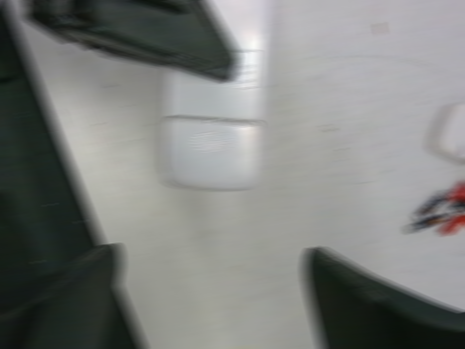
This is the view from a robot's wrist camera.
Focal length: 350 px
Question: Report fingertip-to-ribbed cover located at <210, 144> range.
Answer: 2.4 inches

